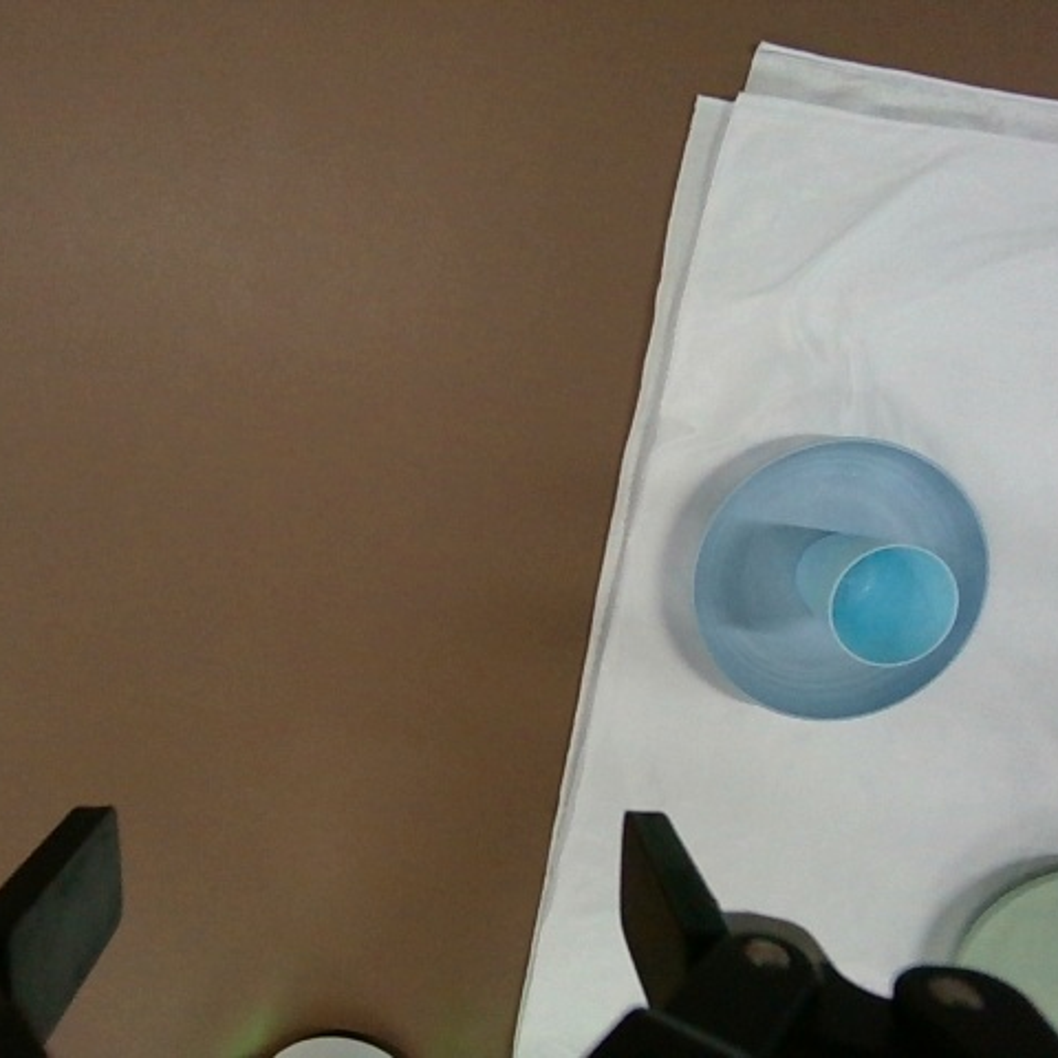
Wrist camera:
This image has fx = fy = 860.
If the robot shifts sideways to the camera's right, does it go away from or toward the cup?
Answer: toward
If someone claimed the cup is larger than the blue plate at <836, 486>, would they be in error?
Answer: yes
